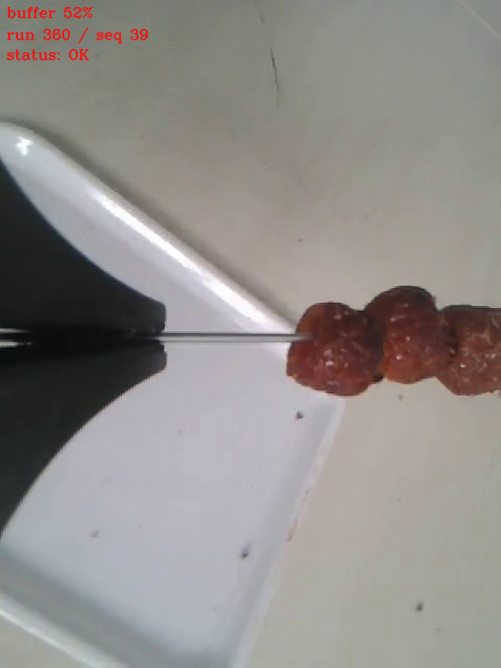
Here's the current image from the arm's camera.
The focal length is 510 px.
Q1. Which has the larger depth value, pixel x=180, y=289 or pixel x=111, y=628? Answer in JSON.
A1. {"estimate": "pixel x=180, y=289"}

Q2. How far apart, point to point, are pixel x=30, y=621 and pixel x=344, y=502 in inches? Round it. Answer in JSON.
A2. {"estimate_in": 7}

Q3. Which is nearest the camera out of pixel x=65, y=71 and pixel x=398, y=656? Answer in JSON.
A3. {"estimate": "pixel x=398, y=656"}

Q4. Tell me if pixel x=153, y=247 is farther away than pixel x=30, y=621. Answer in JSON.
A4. {"estimate": true}

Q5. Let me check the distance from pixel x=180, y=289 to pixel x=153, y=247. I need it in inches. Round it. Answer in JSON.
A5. {"estimate_in": 1}

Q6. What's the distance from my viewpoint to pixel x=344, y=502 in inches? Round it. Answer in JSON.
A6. {"estimate_in": 12}

